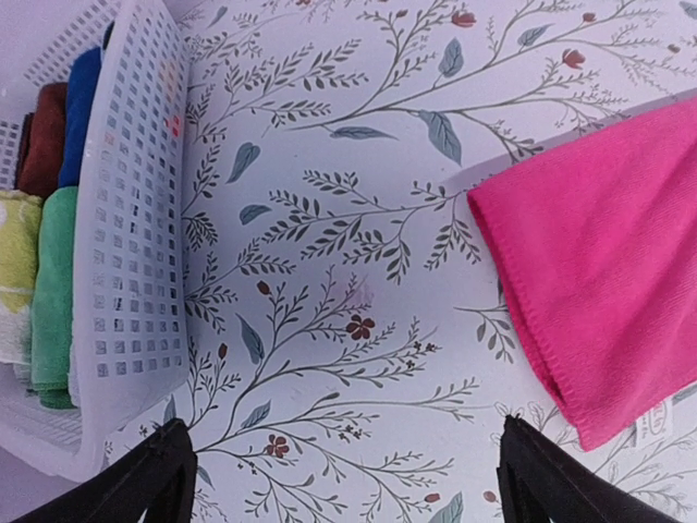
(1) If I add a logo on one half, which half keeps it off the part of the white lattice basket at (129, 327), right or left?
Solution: Right
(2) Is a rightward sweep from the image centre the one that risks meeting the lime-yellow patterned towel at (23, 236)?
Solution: No
